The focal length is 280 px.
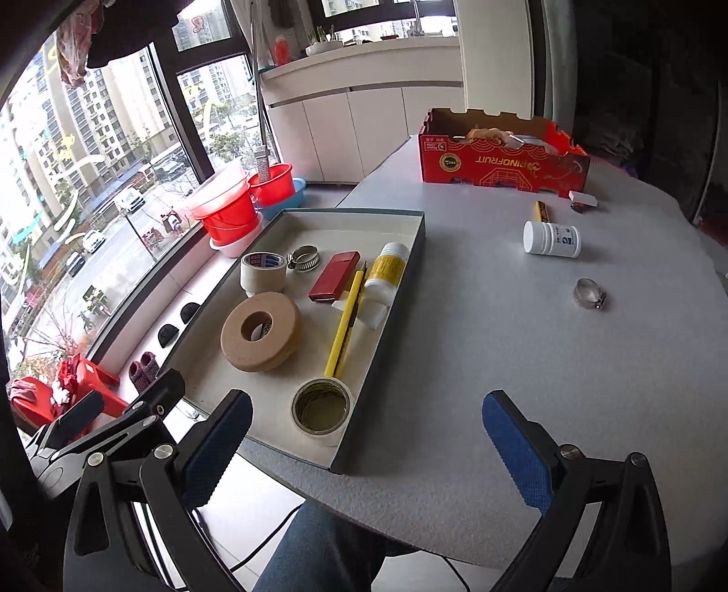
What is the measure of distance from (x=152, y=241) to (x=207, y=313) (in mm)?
1353

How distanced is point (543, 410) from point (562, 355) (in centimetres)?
5.8

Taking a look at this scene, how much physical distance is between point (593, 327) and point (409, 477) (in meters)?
0.227

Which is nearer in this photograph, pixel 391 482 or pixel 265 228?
pixel 391 482

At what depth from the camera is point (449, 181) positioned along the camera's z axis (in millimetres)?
418

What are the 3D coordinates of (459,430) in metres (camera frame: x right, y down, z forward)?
(0.069, 0.089, 0.190)

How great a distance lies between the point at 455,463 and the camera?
0.572 ft

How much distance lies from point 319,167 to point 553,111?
4.259 ft

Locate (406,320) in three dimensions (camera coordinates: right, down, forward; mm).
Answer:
(37, 8, 263)

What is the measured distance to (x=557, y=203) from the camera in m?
0.353

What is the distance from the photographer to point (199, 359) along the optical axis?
0.267 meters

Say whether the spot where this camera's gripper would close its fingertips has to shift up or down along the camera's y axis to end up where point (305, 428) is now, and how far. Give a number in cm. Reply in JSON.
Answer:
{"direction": "down", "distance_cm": 4.3}

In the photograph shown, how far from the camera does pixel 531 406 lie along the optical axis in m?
0.187

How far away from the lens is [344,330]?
234mm

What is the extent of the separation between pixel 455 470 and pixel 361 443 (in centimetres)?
7.3

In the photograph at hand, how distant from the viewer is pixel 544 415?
0.180 meters

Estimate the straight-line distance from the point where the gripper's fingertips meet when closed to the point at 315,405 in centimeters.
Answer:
10.4

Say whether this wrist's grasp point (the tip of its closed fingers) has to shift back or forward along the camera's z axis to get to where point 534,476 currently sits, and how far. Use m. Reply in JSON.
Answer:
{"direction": "back", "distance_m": 0.066}

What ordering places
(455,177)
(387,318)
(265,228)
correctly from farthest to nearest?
1. (455,177)
2. (265,228)
3. (387,318)

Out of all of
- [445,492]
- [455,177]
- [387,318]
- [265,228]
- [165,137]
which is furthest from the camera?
[165,137]

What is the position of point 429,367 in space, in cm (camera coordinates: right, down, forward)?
(5.2, 4.7, 22.9)

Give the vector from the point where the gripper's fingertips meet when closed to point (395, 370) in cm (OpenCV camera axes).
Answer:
(2.3, 1.3, 10.2)

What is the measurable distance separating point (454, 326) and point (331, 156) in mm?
1480

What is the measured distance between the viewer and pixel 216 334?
28.5 cm

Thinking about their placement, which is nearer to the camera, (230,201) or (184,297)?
(230,201)

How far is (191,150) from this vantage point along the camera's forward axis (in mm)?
1096
